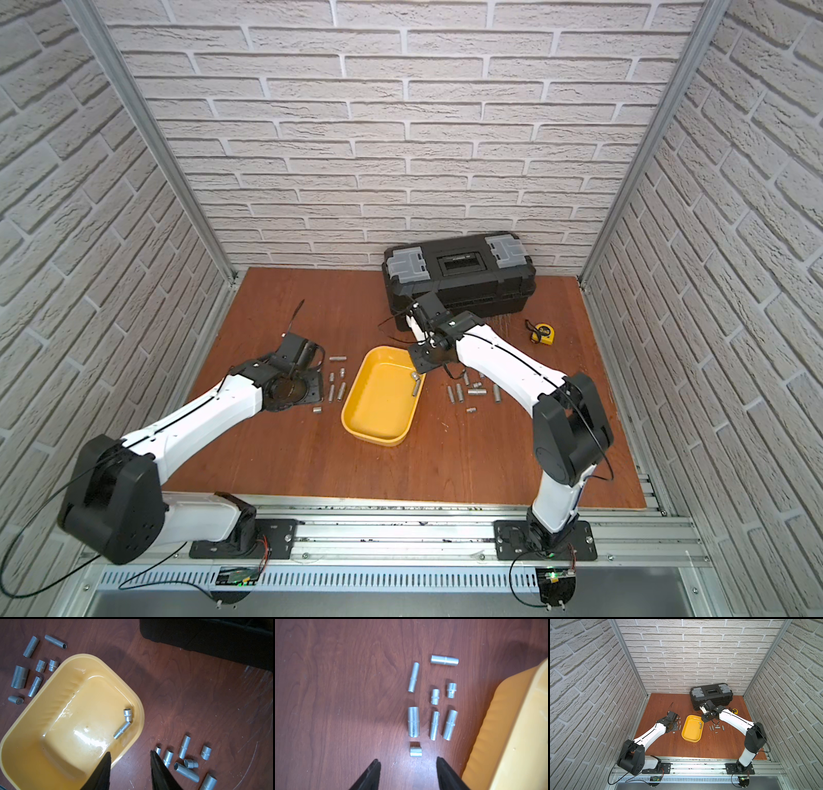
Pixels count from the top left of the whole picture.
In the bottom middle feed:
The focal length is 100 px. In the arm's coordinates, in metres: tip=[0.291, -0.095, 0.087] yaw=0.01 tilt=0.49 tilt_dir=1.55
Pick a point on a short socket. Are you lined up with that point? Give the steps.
Short socket: at (415, 752)
Where the gripper would land: (409, 736)
Error right in the picture: about 0.011 m
Error up in the picture: about -0.019 m
Picture right, in the arm's axes = (cos(yaw), sin(yaw)) = (cos(0.01), sin(0.01)) = (1.000, 0.010)
Picture up, in the arm's axes = (-sin(yaw), cos(yaw)) = (-0.010, 1.000)
Move = error right * picture right + error up * picture up = 0.011 * (1.000, 0.010) + (-0.019) * (-0.010, 1.000) = (0.011, -0.019) m
Goal = tip + move = (0.291, -0.095) + (0.011, -0.019) = (0.302, -0.114) m
Distance to move = sqrt(0.011^2 + (-0.019)^2) = 0.022 m
Lined up (within 0.02 m)? 0.022 >= 0.02, so no
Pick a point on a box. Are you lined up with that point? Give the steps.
Box: at (512, 733)
Where the gripper would land: (409, 736)
Error right in the picture: about 0.120 m
Error up in the picture: about 0.021 m
Picture right, in the arm's axes = (cos(yaw), sin(yaw)) = (cos(0.01), sin(0.01)) = (1.000, 0.010)
Picture up, in the arm's axes = (-sin(yaw), cos(yaw)) = (-0.010, 1.000)
Move = error right * picture right + error up * picture up = 0.120 * (1.000, 0.010) + 0.021 * (-0.010, 1.000) = (0.120, 0.022) m
Goal = tip + move = (0.291, -0.095) + (0.120, 0.022) = (0.411, -0.073) m
Distance to move = sqrt(0.120^2 + 0.022^2) = 0.122 m
Lined up (within 0.02 m)? 0.122 >= 0.02, so no
